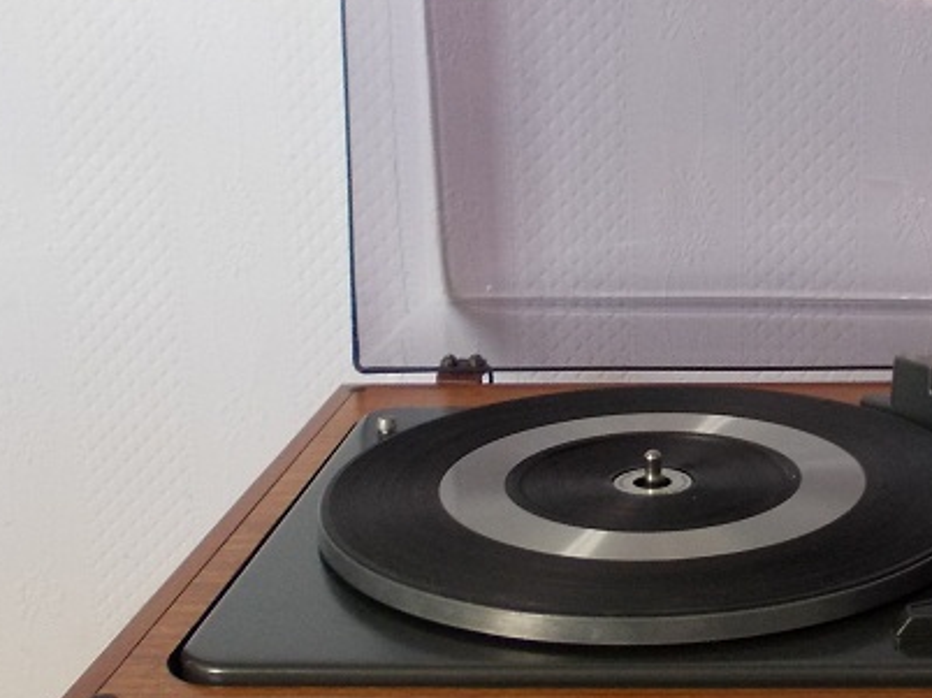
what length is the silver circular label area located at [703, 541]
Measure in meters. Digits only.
0.164
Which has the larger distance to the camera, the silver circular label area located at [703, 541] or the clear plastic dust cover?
clear plastic dust cover
